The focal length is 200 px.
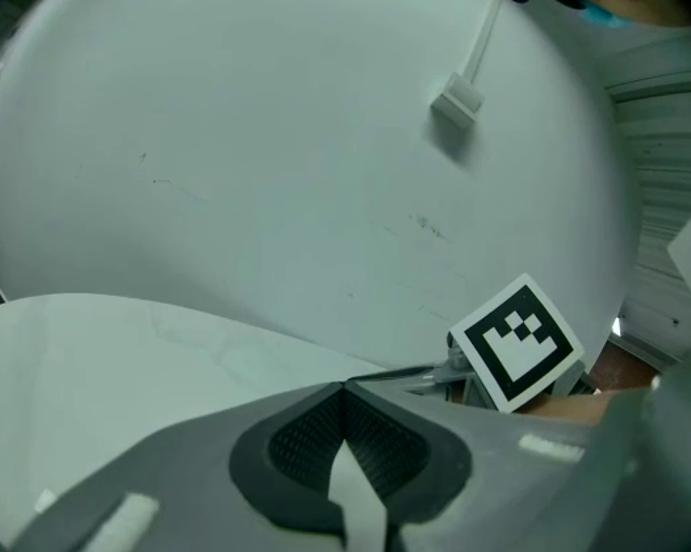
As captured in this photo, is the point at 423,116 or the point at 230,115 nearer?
the point at 230,115

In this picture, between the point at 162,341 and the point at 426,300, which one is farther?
the point at 426,300

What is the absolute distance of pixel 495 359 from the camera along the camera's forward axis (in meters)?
0.089

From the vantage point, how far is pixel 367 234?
353 millimetres

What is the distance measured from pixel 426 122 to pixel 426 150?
2.26 inches

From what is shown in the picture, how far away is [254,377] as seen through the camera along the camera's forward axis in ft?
0.794

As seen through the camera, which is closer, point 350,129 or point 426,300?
point 350,129

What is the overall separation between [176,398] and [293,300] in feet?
0.803

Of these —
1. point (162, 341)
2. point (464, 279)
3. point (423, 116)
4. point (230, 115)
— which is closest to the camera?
point (162, 341)

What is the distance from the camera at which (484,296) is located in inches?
16.85

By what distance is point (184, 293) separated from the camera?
328mm

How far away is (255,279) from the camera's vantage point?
34.4 cm

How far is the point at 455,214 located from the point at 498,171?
0.538 ft

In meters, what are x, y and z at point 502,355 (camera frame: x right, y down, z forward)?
(0.086, 0.042, 0.088)

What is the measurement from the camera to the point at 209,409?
165 mm

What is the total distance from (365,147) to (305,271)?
24.5 cm

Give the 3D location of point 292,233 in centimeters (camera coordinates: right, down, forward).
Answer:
(-9.2, -7.5, 33.5)

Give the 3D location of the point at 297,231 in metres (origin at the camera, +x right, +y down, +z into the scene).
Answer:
(-0.083, -0.077, 0.336)

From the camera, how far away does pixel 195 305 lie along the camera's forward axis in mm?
337

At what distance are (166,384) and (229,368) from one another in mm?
87

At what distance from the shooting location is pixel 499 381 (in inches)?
3.27

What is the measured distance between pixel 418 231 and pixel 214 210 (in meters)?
0.376

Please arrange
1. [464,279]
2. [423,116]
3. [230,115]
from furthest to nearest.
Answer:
[464,279] > [423,116] > [230,115]
